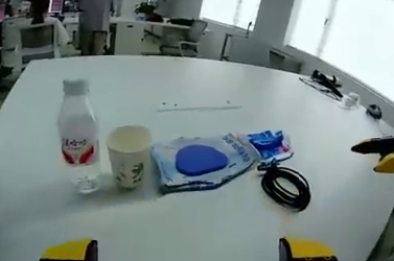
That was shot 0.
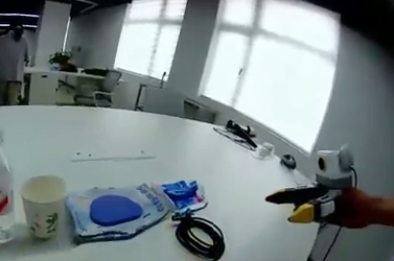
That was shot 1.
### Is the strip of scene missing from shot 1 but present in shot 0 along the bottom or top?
bottom

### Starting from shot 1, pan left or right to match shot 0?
left

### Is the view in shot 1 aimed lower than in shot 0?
no

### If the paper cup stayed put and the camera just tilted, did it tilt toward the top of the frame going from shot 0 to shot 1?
yes

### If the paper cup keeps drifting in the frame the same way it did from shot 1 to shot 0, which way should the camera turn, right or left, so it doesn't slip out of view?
right

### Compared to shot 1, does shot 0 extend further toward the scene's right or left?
left

